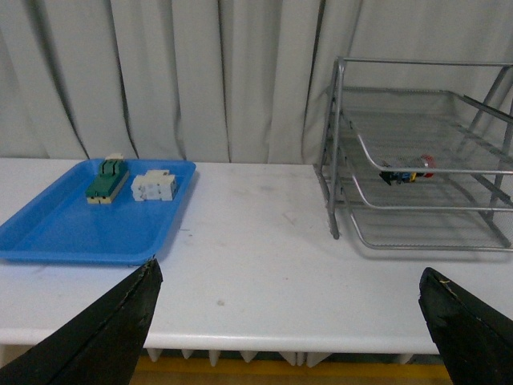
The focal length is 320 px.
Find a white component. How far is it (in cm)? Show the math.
Position in the image: (155, 184)
Edges: (131, 186), (175, 184)
Apparent size = √((175 - 131)² + (186 - 184)²) = 44 px
Actual size ≈ 8.1 cm
Distance from the camera = focal length · actual size / apparent size = 320 · 8.1 / 44 = 58.9 cm
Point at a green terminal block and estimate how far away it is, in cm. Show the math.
Position in the image: (111, 178)
Edges: (97, 176), (119, 189)
Apparent size = √((119 - 97)² + (189 - 176)²) = 26 px
Actual size ≈ 5.0 cm
Distance from the camera = focal length · actual size / apparent size = 320 · 5.0 / 26 = 61.5 cm
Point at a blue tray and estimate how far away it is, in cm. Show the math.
Position in the image: (61, 228)
Edges: (21, 208), (175, 213)
Apparent size = √((175 - 21)² + (213 - 208)²) = 154 px
Actual size ≈ 26.2 cm
Distance from the camera = focal length · actual size / apparent size = 320 · 26.2 / 154 = 54.4 cm
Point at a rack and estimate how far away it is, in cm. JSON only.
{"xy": [441, 139], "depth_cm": 66.4}
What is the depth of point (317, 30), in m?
0.597
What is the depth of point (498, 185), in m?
0.522
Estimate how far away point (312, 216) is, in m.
0.580
